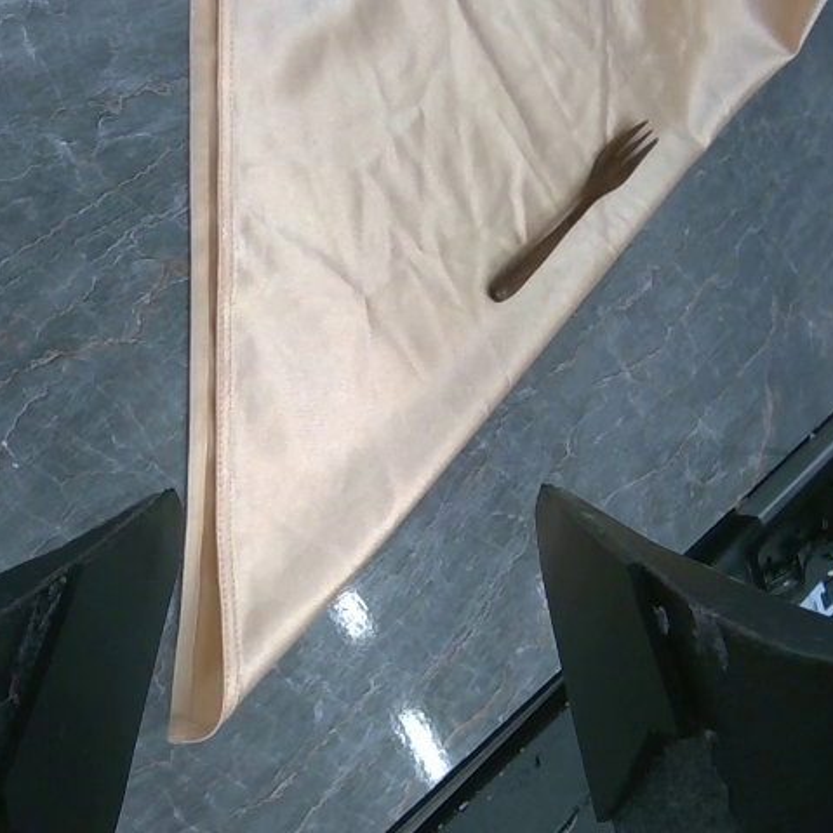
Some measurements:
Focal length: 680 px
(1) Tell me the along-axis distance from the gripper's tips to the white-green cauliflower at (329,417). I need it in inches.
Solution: can't see any white-green cauliflower
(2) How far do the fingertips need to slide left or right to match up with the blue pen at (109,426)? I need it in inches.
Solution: not visible
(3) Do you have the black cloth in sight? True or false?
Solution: false
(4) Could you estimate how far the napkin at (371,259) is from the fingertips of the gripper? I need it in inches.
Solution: 8.7 inches
